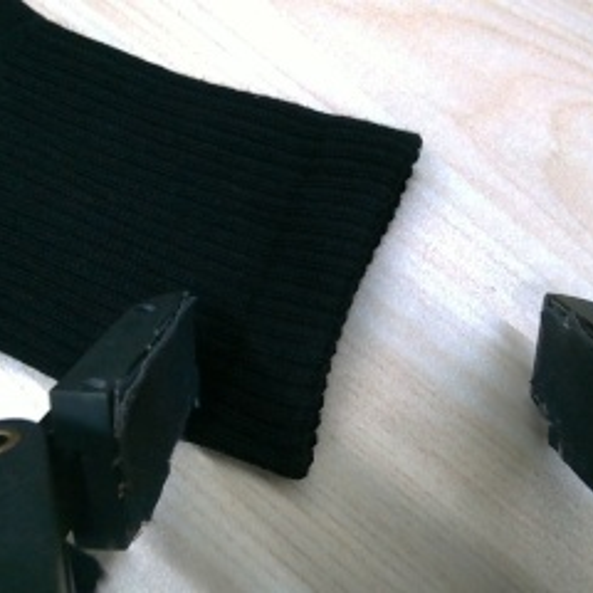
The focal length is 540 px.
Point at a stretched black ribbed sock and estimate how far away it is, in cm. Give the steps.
Position in the image: (43, 181)
Edges: (13, 354), (118, 53)
Size in the image = sqrt((118 - 13)**2 + (354 - 53)**2) = 319 px
Actual size ~ 7.4 cm
Distance = focal length * actual size / size in the image = 540 * 7.4 / 319 = 12.5 cm
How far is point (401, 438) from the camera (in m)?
0.105
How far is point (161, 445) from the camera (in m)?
0.075
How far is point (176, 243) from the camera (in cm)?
11.6
